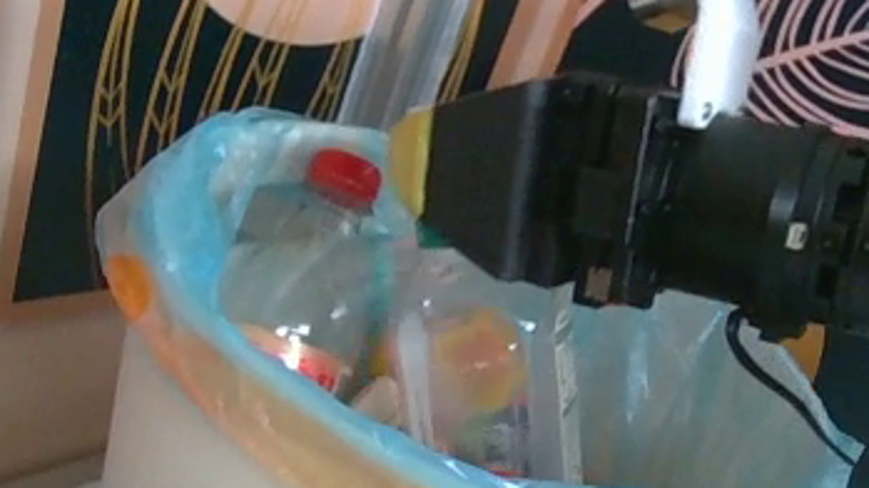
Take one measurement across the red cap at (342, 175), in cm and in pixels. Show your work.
Actual span ≈ 3.0 cm
Endpoints: (311, 160), (378, 193)
Span in the image = sqrt((378 - 311)^2 + (193 - 160)^2) = 75 px
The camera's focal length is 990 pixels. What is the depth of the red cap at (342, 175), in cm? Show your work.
Distance = focal length * actual span / span in the image = 990 * 3.0 / 75 = 39.6 cm
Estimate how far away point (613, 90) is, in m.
0.277
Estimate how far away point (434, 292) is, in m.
0.417
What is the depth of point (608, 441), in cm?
47.1
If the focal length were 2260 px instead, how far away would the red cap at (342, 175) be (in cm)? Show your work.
Distance = focal length * actual span / span in the image = 2260 * 3.0 / 75 = 90.4 cm
